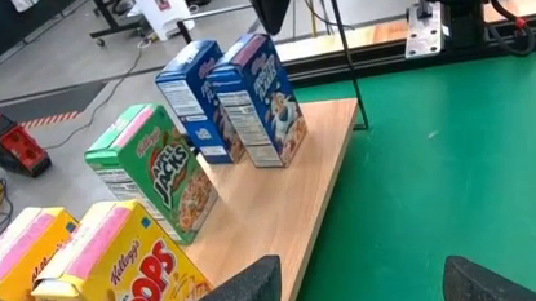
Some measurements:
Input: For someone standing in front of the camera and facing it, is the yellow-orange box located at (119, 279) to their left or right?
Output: right
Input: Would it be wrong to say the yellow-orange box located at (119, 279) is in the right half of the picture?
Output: yes
